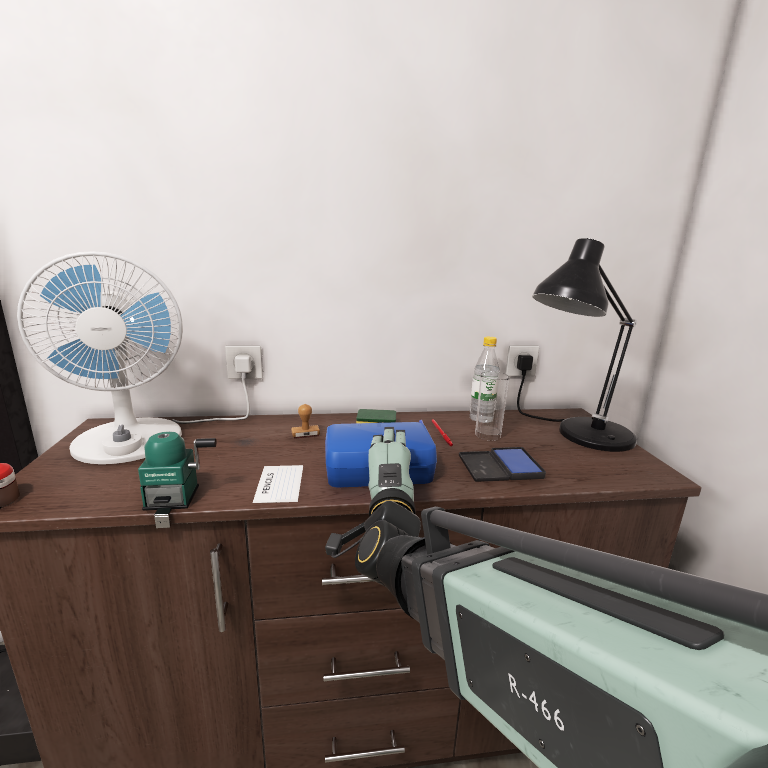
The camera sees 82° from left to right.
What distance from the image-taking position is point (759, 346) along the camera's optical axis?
3.083 feet

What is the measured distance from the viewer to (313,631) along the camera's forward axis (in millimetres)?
851

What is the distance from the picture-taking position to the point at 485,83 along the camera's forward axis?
95.7 cm

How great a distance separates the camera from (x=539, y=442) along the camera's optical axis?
101.9 cm

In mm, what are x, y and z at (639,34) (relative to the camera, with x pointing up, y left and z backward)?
(772, -564, -967)

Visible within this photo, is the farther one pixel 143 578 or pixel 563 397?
pixel 563 397

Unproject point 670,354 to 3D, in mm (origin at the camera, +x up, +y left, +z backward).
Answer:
(80, -773, -1181)

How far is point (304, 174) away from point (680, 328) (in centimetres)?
101.9

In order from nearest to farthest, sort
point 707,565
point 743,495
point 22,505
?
1. point 22,505
2. point 743,495
3. point 707,565

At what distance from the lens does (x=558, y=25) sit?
0.941 metres

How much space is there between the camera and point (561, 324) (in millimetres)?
1160

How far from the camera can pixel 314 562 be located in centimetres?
80.1

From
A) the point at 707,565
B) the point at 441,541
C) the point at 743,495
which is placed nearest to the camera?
the point at 441,541

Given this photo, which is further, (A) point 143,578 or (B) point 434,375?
(B) point 434,375

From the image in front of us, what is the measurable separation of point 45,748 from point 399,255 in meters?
1.251

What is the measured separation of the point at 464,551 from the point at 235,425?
2.560 ft

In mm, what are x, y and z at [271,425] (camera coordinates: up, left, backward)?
(-101, 273, -1063)

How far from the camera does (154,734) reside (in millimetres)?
881

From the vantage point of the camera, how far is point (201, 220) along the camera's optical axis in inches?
38.13

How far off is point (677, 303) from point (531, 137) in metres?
0.581

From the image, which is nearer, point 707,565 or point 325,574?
point 325,574

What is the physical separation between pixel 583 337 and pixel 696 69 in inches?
25.48

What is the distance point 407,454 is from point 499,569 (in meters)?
0.356
